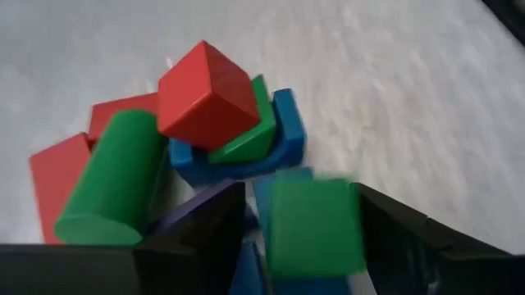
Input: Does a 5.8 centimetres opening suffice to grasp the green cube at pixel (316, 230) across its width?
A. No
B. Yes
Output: B. Yes
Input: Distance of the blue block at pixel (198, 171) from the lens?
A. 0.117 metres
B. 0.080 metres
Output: A. 0.117 metres
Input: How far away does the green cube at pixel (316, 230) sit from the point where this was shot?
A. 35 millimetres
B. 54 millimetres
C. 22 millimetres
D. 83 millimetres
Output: D. 83 millimetres
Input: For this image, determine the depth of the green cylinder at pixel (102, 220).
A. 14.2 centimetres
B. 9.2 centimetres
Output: B. 9.2 centimetres
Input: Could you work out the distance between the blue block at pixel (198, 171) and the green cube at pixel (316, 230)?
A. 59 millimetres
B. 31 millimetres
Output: A. 59 millimetres
